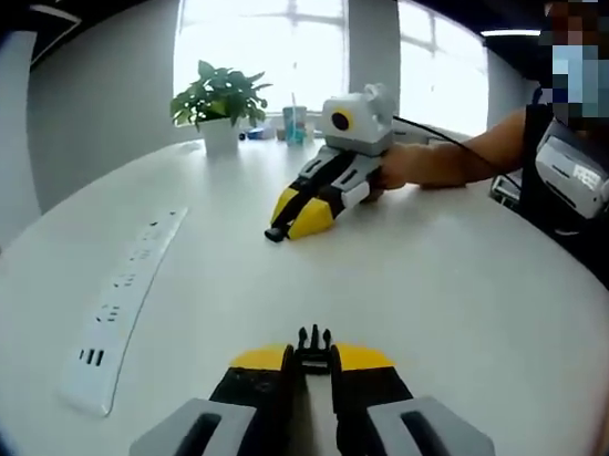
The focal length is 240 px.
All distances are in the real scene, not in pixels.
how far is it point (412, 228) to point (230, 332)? The distance is about 22.2 cm.
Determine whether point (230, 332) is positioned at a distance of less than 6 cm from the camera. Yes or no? no
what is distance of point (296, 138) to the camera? About 83.3 cm from the camera.
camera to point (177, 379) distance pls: It's roughly 9.8 cm from the lens.
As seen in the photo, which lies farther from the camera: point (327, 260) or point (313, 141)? Point (313, 141) sits farther back.
